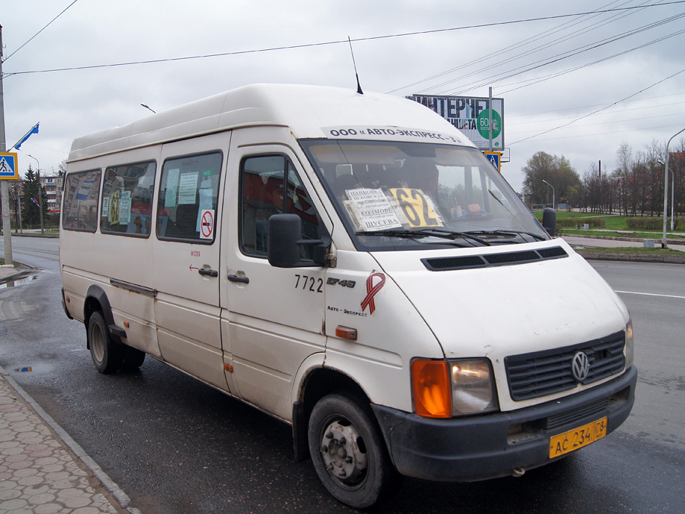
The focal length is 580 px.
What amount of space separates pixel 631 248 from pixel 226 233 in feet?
79.2

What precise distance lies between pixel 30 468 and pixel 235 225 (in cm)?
218

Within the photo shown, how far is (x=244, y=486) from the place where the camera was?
12.5 feet

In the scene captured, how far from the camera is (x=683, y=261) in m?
19.7

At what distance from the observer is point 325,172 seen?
3594 mm

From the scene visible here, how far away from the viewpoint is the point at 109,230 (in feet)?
20.6

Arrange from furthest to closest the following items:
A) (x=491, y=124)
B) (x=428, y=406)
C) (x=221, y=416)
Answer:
(x=491, y=124)
(x=221, y=416)
(x=428, y=406)

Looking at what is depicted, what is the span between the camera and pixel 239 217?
4.15 m

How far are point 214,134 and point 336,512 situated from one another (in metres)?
2.88

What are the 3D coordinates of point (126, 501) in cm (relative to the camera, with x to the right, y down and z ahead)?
(-132, 149, 354)

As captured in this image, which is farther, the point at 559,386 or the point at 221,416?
the point at 221,416

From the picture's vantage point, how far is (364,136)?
3.89 m

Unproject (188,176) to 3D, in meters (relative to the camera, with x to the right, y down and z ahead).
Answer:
(-1.30, -0.68, 4.88)

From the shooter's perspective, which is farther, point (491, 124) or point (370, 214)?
point (491, 124)

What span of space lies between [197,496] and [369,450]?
4.19 feet

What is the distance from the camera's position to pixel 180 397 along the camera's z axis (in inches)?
226

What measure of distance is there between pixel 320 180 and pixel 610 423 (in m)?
2.22

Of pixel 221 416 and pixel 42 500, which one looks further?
pixel 221 416

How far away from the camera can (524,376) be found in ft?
9.57

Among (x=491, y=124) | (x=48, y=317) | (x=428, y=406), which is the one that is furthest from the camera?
(x=491, y=124)

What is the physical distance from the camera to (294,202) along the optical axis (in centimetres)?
370

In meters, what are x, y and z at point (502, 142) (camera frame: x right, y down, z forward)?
(11.73, -8.40, 42.10)

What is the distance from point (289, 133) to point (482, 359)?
1.93m
